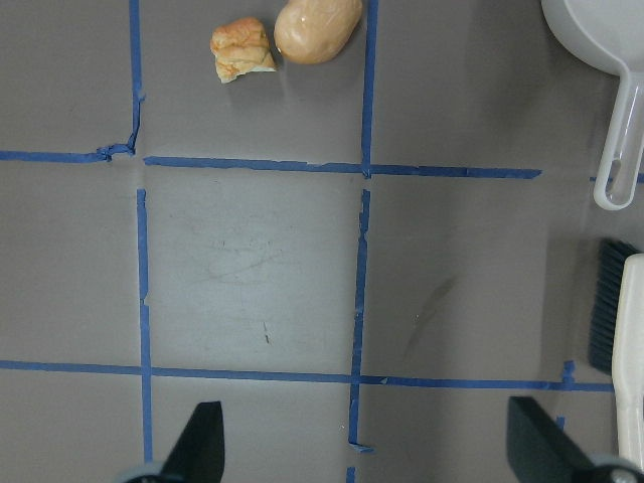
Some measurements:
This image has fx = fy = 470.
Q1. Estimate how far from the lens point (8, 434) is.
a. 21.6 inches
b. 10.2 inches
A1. a

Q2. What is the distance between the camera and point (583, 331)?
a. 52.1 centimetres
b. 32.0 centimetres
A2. a

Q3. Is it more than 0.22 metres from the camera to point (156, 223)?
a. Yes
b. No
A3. a

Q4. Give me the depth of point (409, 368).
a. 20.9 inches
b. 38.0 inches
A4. a

